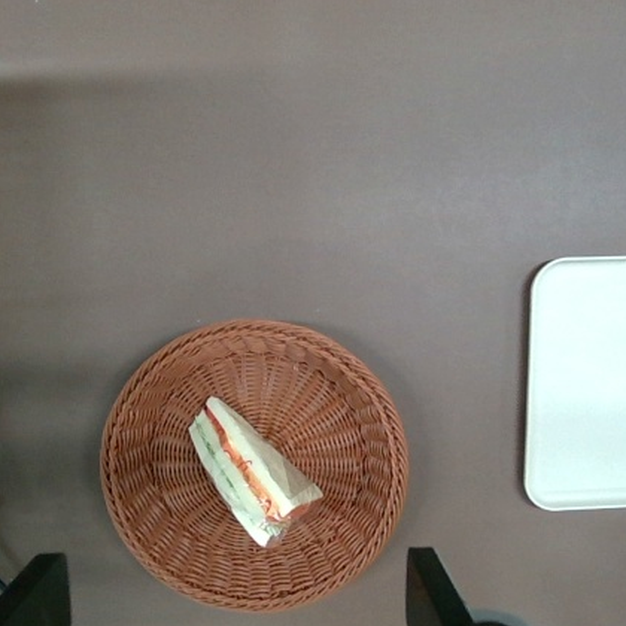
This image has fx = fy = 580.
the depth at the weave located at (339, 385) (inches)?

23

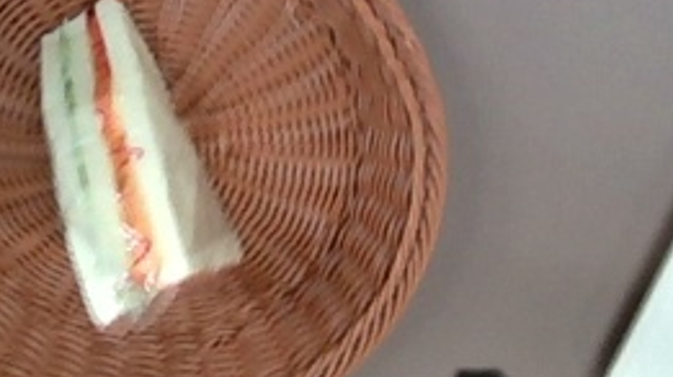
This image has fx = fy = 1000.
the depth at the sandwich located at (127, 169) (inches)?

17

